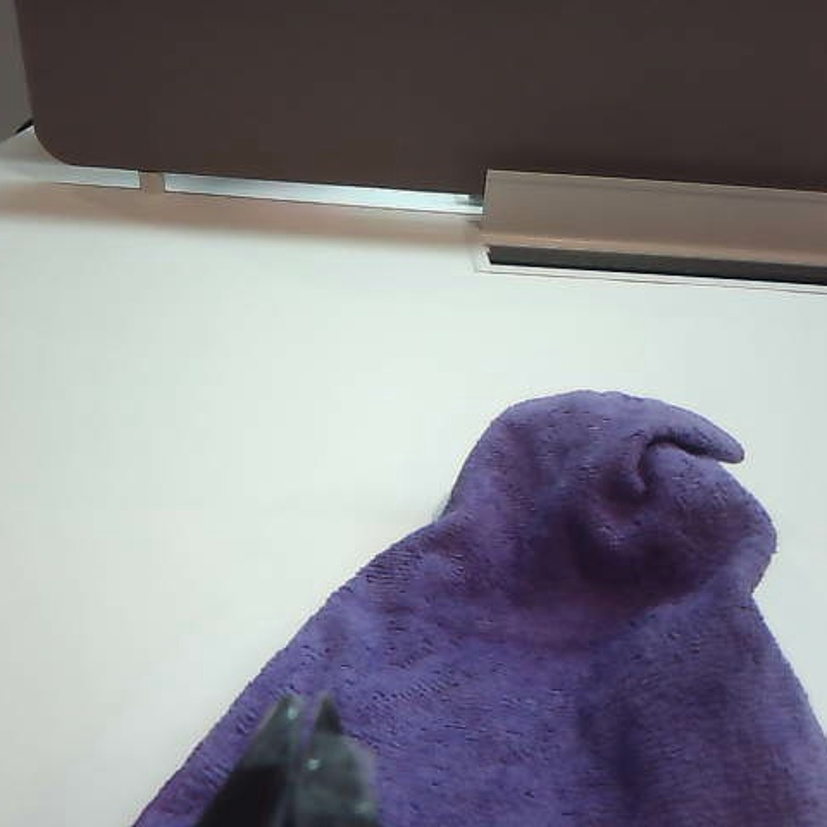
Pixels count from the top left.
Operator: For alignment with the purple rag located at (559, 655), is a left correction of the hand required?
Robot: no
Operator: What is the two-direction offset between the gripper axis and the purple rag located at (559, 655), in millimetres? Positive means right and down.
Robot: (71, 132)
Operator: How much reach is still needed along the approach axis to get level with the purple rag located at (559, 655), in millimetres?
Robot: 140
